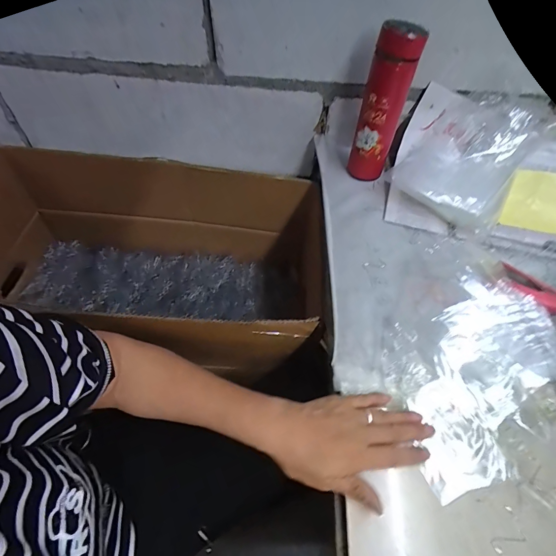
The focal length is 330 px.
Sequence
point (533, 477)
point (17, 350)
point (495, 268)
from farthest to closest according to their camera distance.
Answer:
point (495, 268)
point (533, 477)
point (17, 350)

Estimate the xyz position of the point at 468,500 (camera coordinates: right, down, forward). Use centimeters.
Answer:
(18.9, 22.0, 33.2)

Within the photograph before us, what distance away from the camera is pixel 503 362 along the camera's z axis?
40.6cm

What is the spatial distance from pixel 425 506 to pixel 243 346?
28.8 cm

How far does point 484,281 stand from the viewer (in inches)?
18.90

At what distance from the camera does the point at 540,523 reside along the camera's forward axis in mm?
322

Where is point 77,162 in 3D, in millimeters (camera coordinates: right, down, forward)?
(-367, -211, 611)

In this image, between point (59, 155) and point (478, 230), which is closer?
point (478, 230)

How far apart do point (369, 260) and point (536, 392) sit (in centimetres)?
25.1

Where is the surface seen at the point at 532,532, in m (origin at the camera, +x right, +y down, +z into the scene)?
(0.240, 0.241, 0.316)

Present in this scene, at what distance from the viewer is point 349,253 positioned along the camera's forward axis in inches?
19.62

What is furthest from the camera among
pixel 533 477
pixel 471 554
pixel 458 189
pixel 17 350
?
pixel 458 189

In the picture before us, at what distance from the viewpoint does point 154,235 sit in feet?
2.571

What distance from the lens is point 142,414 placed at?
370mm

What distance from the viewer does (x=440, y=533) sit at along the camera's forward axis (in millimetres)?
316

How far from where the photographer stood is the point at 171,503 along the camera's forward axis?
1.279 ft

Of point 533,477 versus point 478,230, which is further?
point 478,230

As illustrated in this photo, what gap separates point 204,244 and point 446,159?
541 millimetres

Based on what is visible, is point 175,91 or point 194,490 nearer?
point 194,490

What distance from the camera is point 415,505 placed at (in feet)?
1.072

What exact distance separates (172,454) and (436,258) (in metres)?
0.445

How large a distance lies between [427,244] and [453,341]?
16.5 centimetres

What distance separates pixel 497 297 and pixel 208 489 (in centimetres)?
45.1
